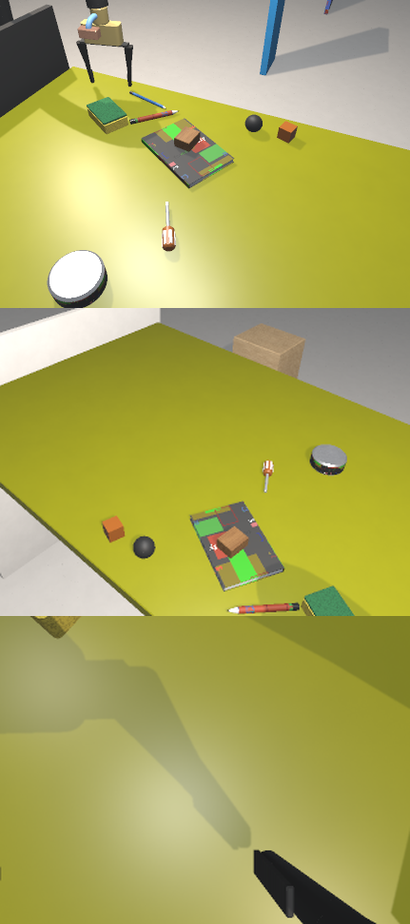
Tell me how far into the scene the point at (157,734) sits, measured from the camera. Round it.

About 0.16 m.

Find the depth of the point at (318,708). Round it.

About 0.17 m.

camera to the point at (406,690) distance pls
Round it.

About 0.18 m.

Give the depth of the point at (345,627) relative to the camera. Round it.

About 0.17 m.

